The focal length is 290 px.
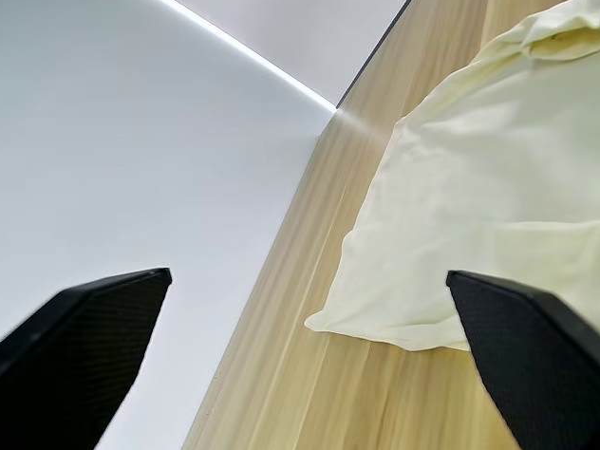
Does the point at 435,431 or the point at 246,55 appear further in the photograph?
the point at 246,55

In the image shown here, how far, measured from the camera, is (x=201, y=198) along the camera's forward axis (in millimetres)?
767

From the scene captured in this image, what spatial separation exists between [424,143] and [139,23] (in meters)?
0.905

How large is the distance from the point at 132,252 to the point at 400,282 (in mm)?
648

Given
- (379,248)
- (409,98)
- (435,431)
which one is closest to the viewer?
(435,431)

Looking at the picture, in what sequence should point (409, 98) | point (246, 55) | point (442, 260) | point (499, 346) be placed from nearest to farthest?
point (499, 346) < point (442, 260) < point (409, 98) < point (246, 55)

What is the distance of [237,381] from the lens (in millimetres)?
475

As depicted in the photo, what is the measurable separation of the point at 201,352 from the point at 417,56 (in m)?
0.726

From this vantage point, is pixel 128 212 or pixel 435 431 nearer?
pixel 435 431

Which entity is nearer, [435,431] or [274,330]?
[435,431]

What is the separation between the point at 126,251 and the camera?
2.187ft

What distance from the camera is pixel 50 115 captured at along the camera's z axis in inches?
27.07

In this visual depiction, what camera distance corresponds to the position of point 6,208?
1.981 feet

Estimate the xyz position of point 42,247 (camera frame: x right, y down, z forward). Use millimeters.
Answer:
(-543, 48, 609)

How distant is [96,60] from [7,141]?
0.292m

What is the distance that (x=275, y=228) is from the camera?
82.6cm

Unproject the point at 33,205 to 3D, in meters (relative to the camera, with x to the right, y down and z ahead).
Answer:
(-0.570, -0.041, 0.624)

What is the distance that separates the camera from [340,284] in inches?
12.48

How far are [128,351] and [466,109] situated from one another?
308 mm

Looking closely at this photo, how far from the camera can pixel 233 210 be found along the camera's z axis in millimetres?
791

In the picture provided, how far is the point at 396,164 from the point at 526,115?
0.515 feet

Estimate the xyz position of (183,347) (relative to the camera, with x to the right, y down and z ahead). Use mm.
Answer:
(-270, 286, 654)

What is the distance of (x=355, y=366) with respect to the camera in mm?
224
